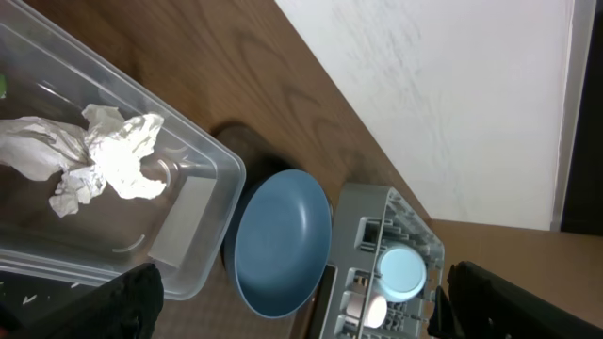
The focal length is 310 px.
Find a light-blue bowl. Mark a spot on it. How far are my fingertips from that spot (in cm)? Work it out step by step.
Where the fingertips would meet: at (300, 278), depth ≈ 9.5 cm
Light-blue bowl: at (277, 243), depth ≈ 47.3 cm
Ahead = object depth - fingertip depth = 47.3 - 9.5 = 37.8 cm
Right of the fingertips ≈ -4.0 cm
Down from the fingertips ≈ 7.9 cm
Total distance = √(ahead² + right² + down²) = √(37.8² + (-4.0)² + 7.9²) = 38.8 cm
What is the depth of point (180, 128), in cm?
25.6
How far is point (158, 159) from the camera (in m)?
0.33
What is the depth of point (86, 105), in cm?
26.1
